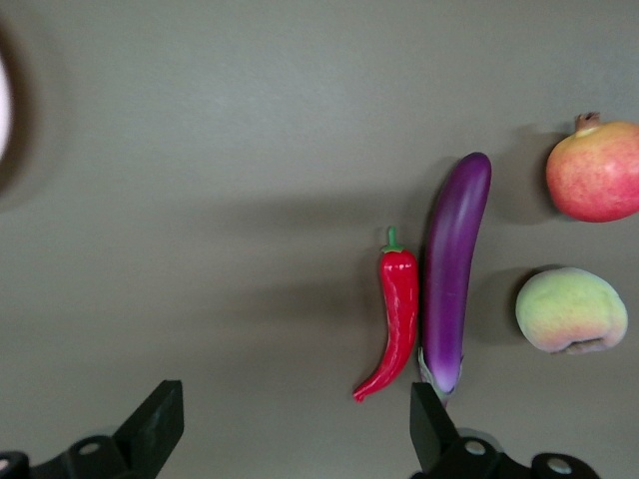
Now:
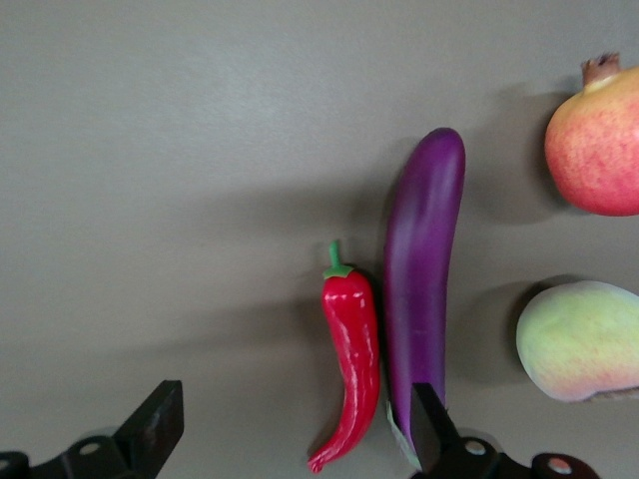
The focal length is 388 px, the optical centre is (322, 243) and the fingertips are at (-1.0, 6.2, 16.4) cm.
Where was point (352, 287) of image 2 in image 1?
[404, 260]
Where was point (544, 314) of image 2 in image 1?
[538, 288]
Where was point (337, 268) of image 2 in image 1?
[394, 246]
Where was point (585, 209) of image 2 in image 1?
[571, 215]
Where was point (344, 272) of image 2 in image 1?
[399, 249]
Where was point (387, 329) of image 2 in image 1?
[426, 293]
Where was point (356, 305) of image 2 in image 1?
[406, 273]
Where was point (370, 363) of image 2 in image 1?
[411, 317]
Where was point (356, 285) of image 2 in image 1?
[407, 259]
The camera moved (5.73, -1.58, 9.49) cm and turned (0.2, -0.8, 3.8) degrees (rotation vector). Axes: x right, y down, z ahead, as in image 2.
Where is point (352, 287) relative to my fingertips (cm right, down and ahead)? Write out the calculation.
Match in image 1: (404, 260)
Lens distortion: small
With the camera's turn undone = (404, 260) rotated by (-0.2, 0.8, -3.8) degrees = (411, 256)
Parallax in x = 411 - 352 = 59 px
Pixels from centre = 411 - 322 = 89 px
Depth = (focal length · move right - pixels from centre · move ahead) / parallax = (388 · 5.73 - 89 · 9.49) / 59 = (2223.24 - 844.61) / 59 = 1378.63 / 59 = 23.4 cm
Right of the camera = (x - centre x) · depth / focal length = (352 - 322) · 23.4 / 388 = 1.8 cm
Down from the camera = (y - centre y) · depth / focal length = (287 - 243) · 23.4 / 388 = 2.7 cm
Offset = (right, down, depth) - fingertips = (1.8, 2.7, 23.4) - (-1.0, 6.2, 16.4) = (2.8, -3.5, 7.0) cm
Between the fingers? no
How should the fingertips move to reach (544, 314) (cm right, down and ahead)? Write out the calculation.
Match in image 1: (538, 288)
Lens distortion: small
With the camera's turn undone = (538, 288) rotated by (-0.2, 0.8, -3.8) degrees = (548, 275)
Parallax in y = 275 - 314 = -39 px
Pixels from centre = 275 - 243 = 32 px
Depth = (focal length · move down - pixels from centre · move ahead) / parallax = (388 · (-1.58) - 32 · 9.49) / (-39) = (-613.04 - 303.68) / (-39) = -916.72 / (-39) = 23.5 cm
Right of the camera ≈ 13.6 cm
Down from the camera ≈ 4.3 cm
Offset = (right, down, depth) - fingertips = (13.6, 4.3, 23.5) - (-1.0, 6.2, 16.4) = (14.6, -1.9, 7.1) cm
Between the fingers? no
